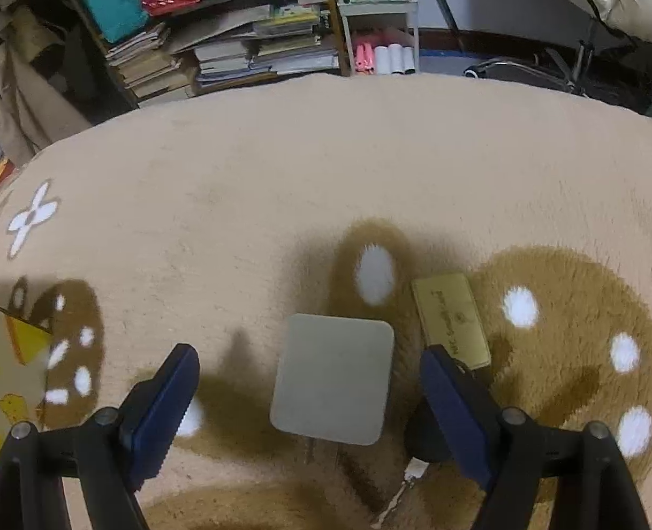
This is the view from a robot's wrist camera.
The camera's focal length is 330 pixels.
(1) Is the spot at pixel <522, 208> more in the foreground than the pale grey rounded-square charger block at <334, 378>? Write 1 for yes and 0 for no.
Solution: 0
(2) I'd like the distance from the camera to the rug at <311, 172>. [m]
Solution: 0.200 metres.
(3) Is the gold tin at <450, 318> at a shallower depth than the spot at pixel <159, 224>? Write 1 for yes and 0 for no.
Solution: 1
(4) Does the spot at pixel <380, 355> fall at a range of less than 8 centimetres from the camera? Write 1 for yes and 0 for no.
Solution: 0
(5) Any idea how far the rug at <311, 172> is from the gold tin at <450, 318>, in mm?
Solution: 120 millimetres.
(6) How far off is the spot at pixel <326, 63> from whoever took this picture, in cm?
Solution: 80.8 centimetres.
